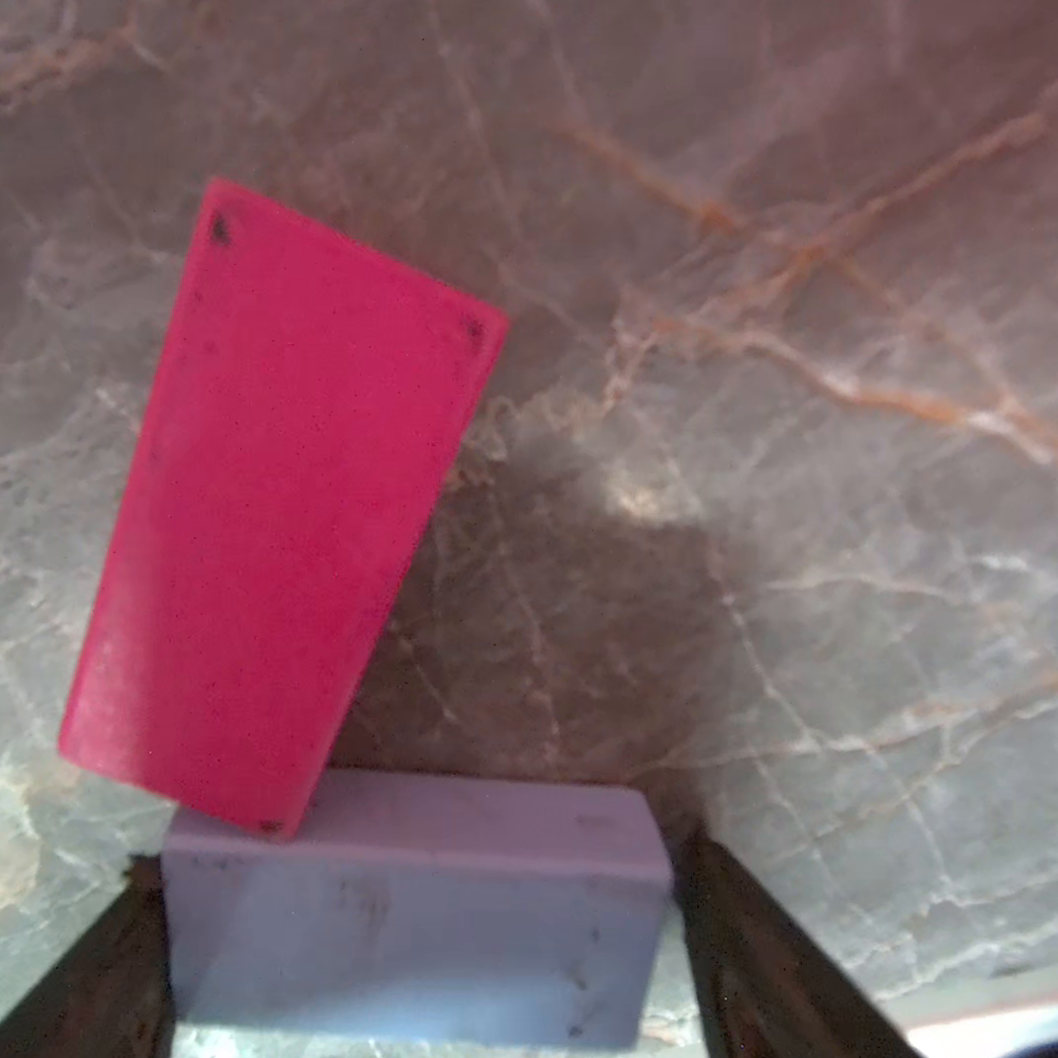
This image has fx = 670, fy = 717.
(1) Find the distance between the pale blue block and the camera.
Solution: around 8.1 cm
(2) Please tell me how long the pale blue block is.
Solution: around 6.0 cm
